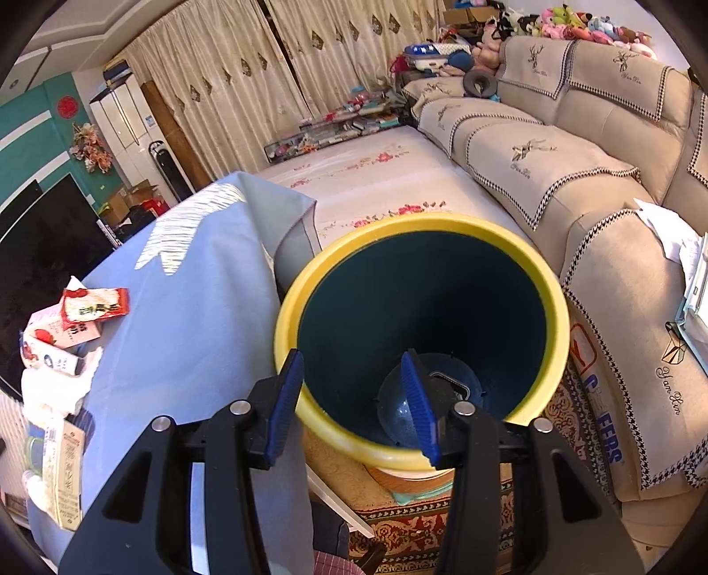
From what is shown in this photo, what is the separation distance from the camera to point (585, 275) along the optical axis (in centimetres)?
47.7

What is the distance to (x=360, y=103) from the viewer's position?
6.483 ft

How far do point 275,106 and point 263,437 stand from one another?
2.859m

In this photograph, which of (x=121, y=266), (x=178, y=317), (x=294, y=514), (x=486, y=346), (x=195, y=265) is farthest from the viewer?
(x=121, y=266)

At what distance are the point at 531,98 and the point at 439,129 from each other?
0.620 meters

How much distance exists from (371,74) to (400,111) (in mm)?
559

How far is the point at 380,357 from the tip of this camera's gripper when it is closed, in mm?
251

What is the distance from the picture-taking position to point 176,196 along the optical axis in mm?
1981

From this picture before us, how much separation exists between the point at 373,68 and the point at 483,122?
5.334 feet

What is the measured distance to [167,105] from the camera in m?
1.778

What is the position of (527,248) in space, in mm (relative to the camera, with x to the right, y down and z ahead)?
(152, -36, 198)

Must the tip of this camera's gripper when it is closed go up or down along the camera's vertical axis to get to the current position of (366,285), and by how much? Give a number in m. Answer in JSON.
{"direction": "up", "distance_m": 0.041}

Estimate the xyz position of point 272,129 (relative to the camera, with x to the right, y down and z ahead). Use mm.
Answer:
(-774, -1581, 2277)

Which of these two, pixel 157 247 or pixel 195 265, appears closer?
pixel 195 265

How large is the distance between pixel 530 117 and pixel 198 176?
2.772 metres

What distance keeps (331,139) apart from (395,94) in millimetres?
736

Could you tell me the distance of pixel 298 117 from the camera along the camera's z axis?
88.67 inches

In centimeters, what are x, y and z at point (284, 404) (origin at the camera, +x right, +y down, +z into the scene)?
(-2.2, 3.9, 8.5)

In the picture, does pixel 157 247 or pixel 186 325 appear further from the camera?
pixel 157 247

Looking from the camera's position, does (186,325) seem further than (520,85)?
No

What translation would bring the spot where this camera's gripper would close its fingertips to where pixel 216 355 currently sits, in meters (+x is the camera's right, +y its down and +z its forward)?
(-0.093, 0.009, 0.038)

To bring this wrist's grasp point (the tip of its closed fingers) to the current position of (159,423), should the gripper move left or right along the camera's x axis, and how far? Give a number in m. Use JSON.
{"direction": "left", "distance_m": 0.062}

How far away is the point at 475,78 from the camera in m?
1.274

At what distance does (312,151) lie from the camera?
2.085 meters

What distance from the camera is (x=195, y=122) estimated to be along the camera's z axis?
199.2cm

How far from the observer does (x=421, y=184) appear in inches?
48.34

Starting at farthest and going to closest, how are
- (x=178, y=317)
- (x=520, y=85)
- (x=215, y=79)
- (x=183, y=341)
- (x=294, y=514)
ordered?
(x=215, y=79)
(x=520, y=85)
(x=178, y=317)
(x=183, y=341)
(x=294, y=514)
